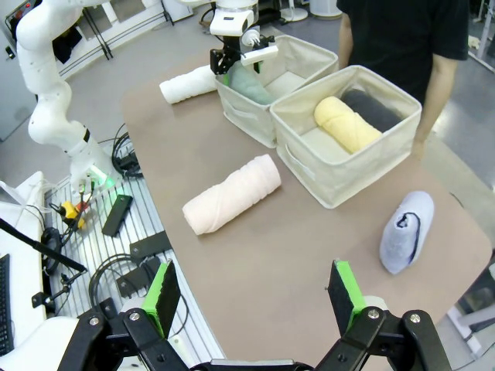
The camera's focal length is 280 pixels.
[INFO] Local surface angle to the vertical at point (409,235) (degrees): 10 deg
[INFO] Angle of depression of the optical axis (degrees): 55 deg
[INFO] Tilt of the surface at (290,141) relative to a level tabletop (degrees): 89 deg
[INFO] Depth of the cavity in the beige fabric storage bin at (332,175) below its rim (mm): 139 millimeters
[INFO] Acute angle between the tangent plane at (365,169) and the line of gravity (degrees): 2 deg
